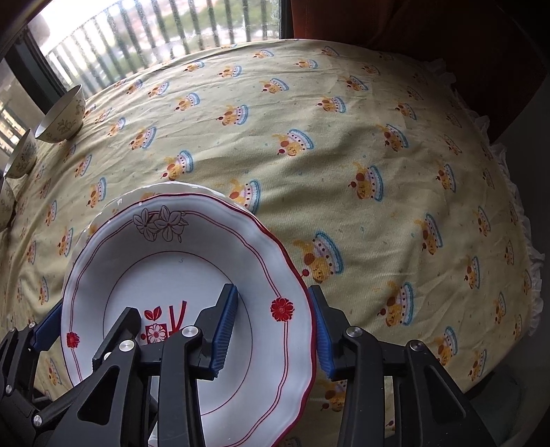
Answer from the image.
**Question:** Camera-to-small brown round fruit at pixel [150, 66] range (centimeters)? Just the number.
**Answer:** not in the image

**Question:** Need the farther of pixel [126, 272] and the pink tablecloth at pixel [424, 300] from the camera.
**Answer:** not in the image

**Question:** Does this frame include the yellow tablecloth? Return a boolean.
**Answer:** true

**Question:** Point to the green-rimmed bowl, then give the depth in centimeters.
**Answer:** not visible

